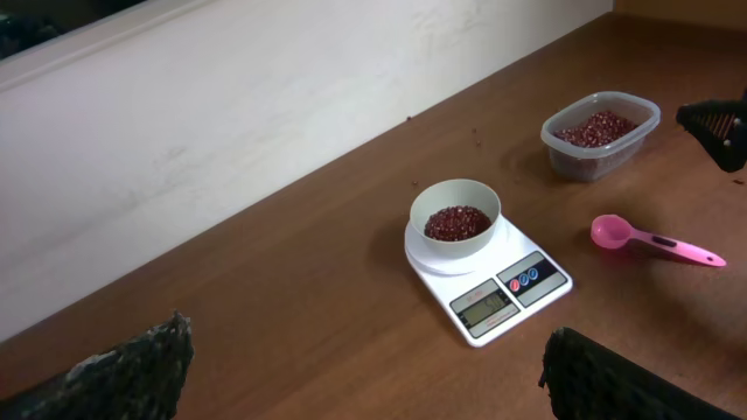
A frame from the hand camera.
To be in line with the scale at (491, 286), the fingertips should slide 15 centimetres right.
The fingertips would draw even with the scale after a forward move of 32 centimetres.
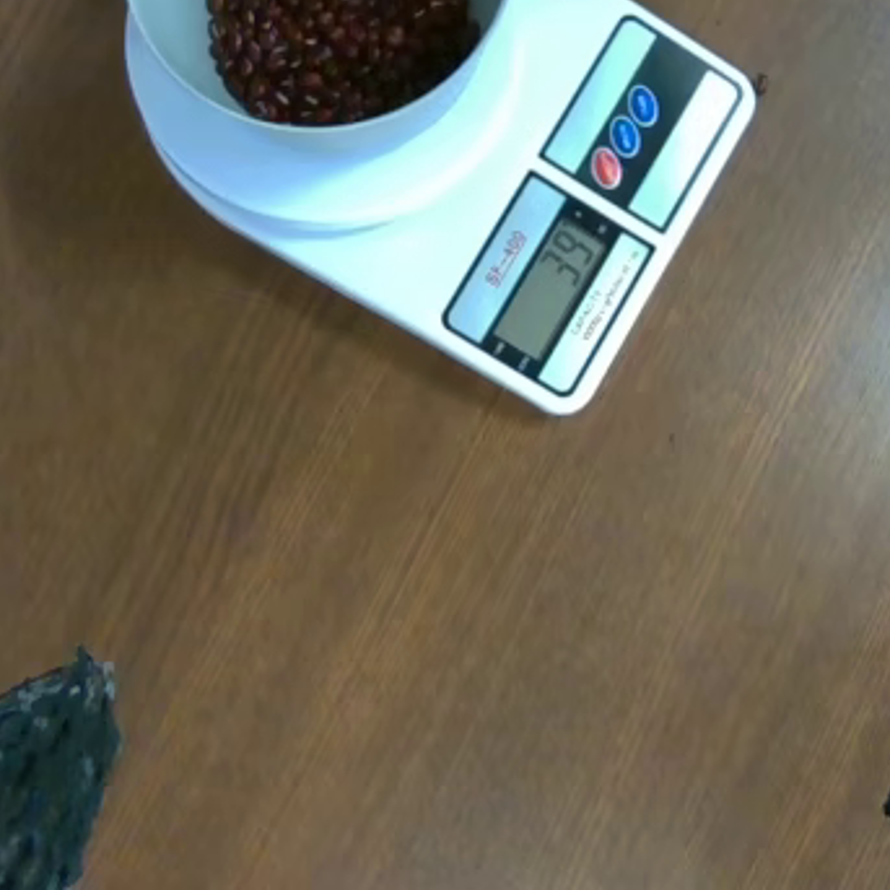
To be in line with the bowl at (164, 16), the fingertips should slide 11 centimetres left.
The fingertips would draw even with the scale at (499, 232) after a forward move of 24 centimetres.
